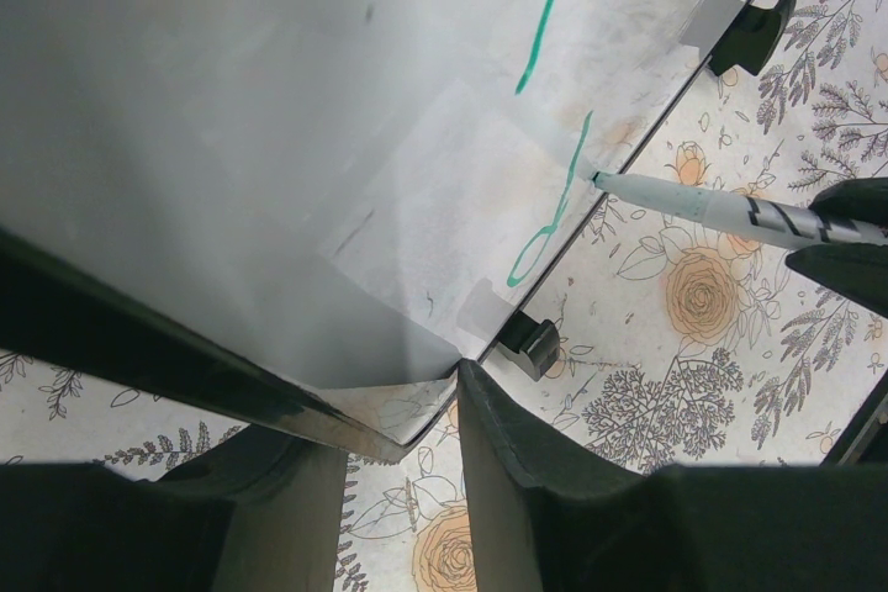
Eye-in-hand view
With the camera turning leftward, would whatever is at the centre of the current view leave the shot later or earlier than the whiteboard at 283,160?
Earlier.
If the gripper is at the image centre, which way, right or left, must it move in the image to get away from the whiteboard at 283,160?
Right.
